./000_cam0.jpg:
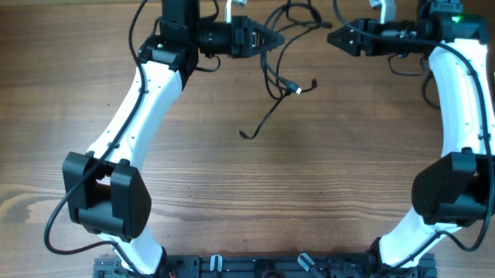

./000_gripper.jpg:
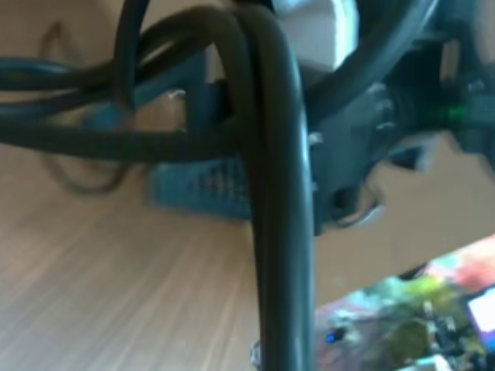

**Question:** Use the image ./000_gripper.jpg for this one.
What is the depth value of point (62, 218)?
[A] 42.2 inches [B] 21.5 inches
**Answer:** [B]

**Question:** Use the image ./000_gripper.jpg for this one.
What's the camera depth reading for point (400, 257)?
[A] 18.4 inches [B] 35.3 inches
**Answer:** [B]

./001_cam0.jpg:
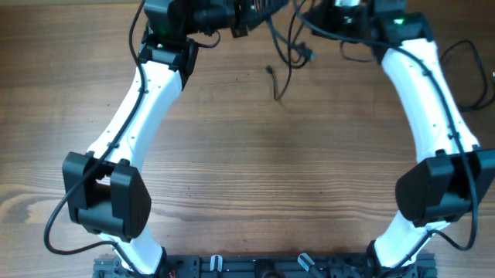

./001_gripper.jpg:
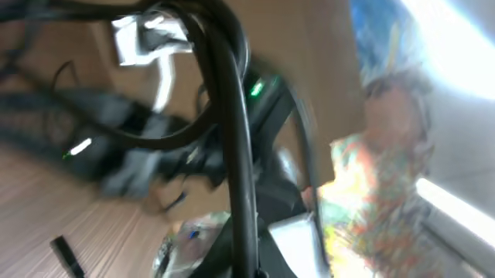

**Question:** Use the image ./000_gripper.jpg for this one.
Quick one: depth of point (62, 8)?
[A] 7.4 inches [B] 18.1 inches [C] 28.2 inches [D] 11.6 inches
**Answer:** [C]

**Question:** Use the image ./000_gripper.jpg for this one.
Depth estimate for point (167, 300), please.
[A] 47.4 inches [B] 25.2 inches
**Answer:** [B]

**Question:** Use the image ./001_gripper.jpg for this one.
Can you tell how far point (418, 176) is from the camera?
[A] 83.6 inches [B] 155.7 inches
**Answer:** [A]

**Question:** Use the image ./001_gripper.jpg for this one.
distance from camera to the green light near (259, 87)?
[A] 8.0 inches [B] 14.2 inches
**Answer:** [A]

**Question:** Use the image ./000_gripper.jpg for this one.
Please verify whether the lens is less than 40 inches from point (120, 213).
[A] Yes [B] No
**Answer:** [A]

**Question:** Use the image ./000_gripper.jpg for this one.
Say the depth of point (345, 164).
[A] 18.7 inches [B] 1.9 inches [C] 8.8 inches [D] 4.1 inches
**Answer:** [C]

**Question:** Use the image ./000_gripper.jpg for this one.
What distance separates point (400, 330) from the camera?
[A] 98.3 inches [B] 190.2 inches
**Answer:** [A]

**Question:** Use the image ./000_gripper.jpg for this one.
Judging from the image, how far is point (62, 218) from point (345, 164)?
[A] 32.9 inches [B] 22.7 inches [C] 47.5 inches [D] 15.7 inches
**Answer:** [D]

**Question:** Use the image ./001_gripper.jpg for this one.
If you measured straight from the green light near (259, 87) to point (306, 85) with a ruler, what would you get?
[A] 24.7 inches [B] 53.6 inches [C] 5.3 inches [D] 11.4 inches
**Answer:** [A]

